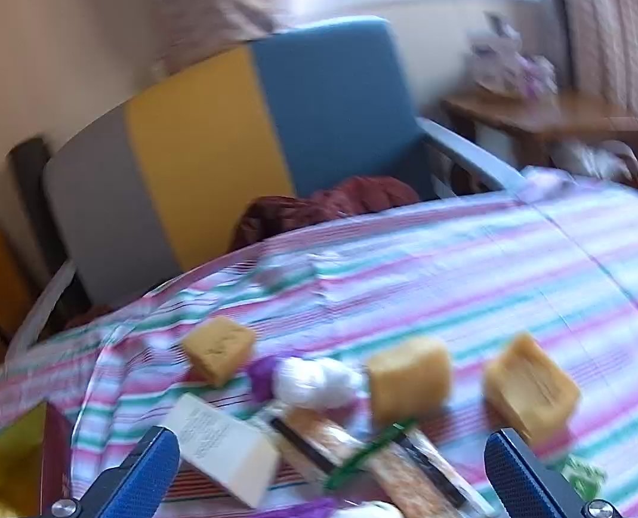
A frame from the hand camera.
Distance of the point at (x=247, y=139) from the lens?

0.905 m.

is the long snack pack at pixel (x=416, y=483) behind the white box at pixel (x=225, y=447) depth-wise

No

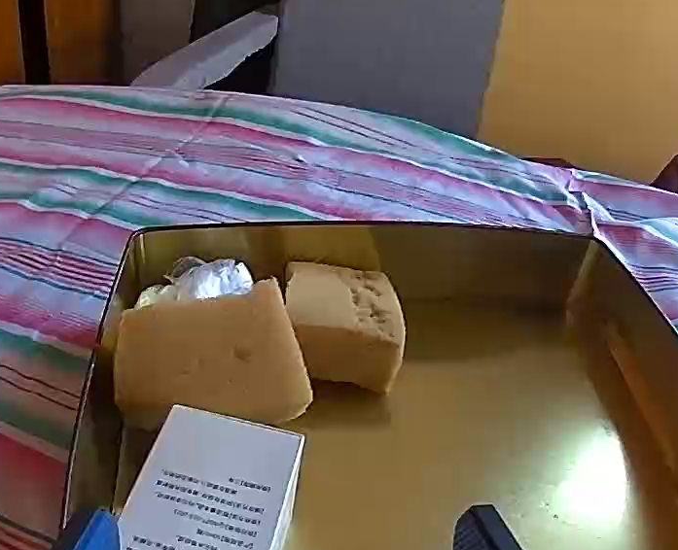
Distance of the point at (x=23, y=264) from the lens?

0.347 m.

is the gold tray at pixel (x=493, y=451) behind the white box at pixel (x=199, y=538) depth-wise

Yes

